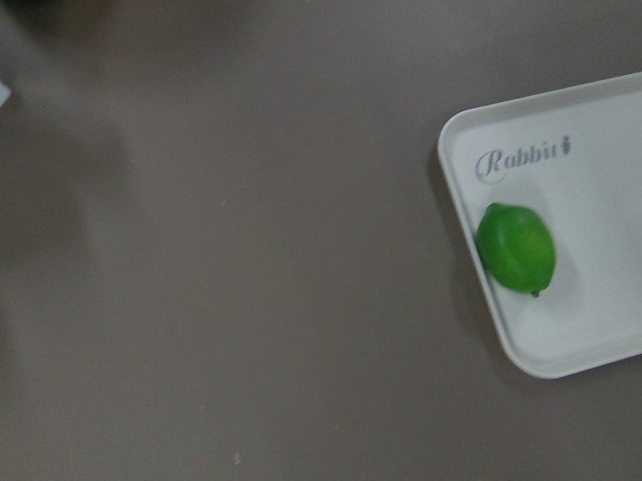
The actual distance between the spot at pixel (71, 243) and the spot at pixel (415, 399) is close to 27.8 cm.
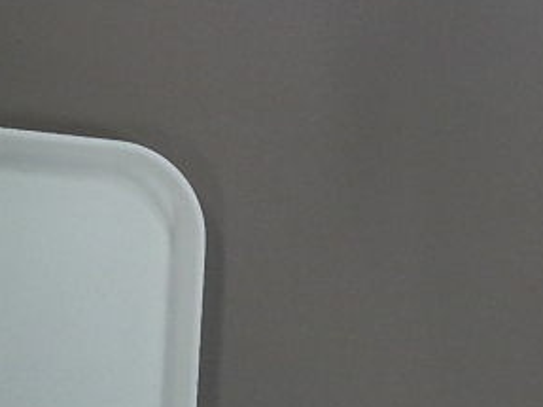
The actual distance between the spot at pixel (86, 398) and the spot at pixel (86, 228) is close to 6.1 cm.
